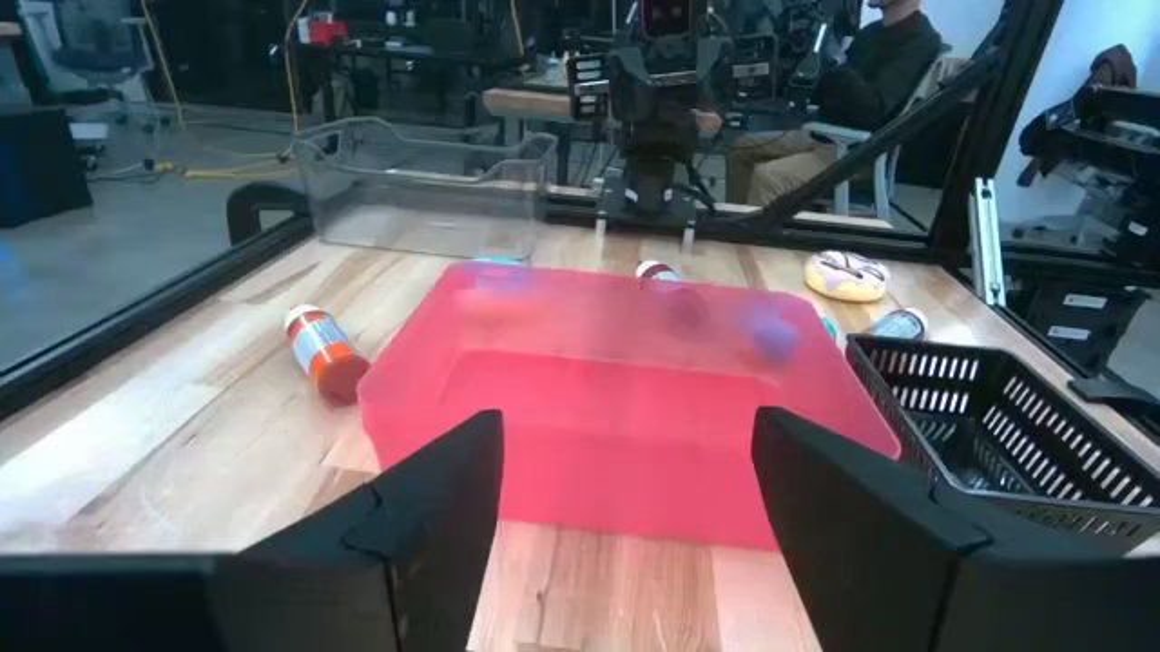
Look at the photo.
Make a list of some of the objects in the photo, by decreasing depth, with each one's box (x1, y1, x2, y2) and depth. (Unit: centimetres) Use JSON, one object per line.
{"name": "red box", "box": [308, 20, 348, 45], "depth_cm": 441.8}
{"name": "office chair", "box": [24, 0, 169, 132], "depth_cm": 435.8}
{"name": "clear plastic bin", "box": [294, 118, 556, 259], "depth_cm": 59.3}
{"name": "donut", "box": [805, 252, 890, 302], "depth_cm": 58.4}
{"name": "red translucent plastic bin", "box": [359, 263, 901, 549], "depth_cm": 39.7}
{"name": "black plastic basket", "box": [846, 335, 1160, 551], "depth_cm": 39.5}
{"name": "orange bottle", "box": [285, 304, 370, 406], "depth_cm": 37.0}

